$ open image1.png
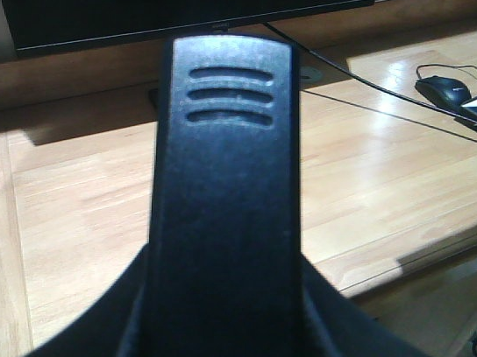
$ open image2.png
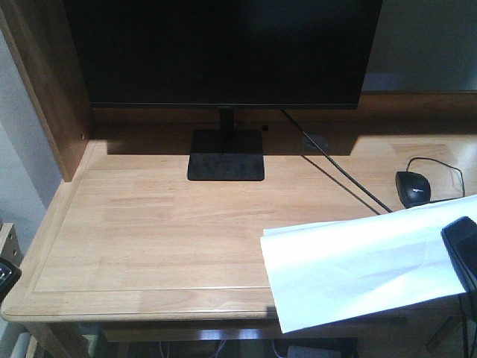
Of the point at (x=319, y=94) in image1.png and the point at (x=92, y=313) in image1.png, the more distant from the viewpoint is the point at (x=319, y=94) in image1.png.
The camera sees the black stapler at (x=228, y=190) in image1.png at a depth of 0.089 m.
